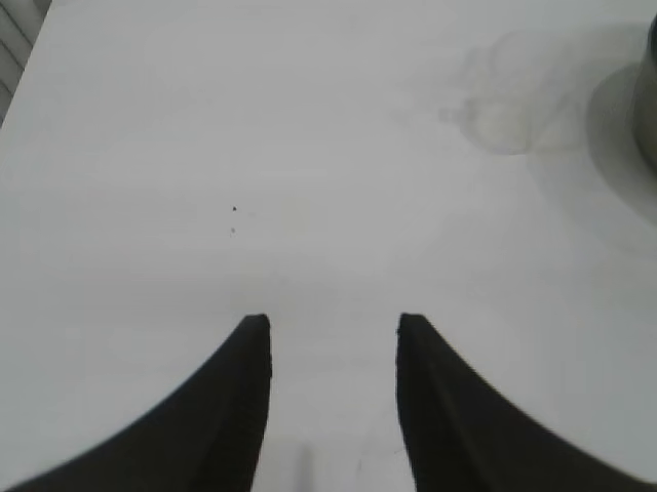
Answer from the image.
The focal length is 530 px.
Looking through the camera, the spot at x=111, y=338 is about 13.7in away.
From where the picture was taken, the spot at x=300, y=267 is about 14.7in away.
In this image, the depth of the spot at x=249, y=460 is roughly 3.9in.
In the comparison between the spot at x=562, y=380 and the spot at x=564, y=77, the closer to the camera is the spot at x=562, y=380.
